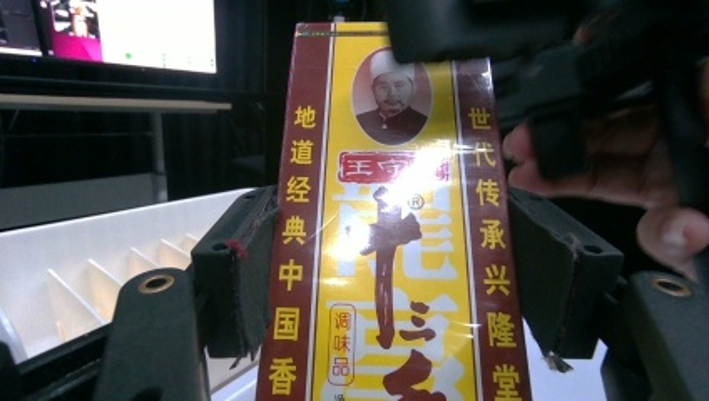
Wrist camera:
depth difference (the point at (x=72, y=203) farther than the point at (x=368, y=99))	1450 millimetres
